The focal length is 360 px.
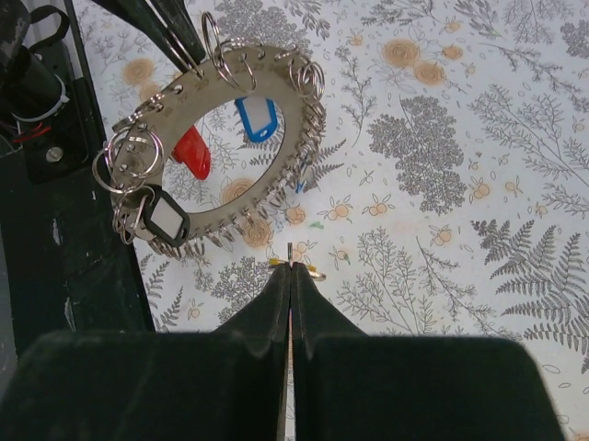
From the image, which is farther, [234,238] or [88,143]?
[88,143]

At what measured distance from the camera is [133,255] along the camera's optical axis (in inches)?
13.61

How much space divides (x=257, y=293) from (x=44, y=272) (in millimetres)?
212

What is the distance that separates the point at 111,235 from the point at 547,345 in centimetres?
39.7

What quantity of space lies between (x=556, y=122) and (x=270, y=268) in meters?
0.311

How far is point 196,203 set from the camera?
1.168ft

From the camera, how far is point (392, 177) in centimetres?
34.5

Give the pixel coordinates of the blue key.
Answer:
(256, 118)

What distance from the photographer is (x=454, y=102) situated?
0.367 meters

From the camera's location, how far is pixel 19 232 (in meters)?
0.366

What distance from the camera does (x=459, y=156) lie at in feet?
1.134

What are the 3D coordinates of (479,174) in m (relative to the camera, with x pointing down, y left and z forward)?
(-0.047, -0.174, 0.337)

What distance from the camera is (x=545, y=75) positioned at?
0.367m

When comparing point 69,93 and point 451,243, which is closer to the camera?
point 451,243

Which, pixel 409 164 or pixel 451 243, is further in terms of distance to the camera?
pixel 409 164

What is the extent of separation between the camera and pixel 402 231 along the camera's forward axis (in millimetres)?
326

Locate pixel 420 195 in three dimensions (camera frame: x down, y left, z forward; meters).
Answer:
(-0.027, -0.117, 0.336)
